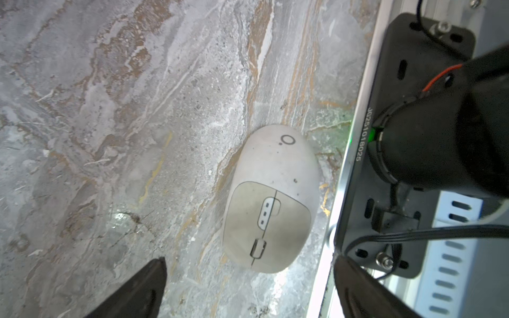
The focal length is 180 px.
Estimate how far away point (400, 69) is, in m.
0.140
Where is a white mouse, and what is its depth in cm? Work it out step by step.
Location: (273, 202)
Edge pixels: (230, 188), (316, 210)
Size in the image = sqrt((316 - 230)**2 + (210 - 188)**2) = 89 px
Actual size ~ 6.0 cm
Depth = focal length * actual size / size in the image = 180 * 6.0 / 89 = 12.1 cm
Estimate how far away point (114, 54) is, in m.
0.146
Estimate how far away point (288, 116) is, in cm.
15.0
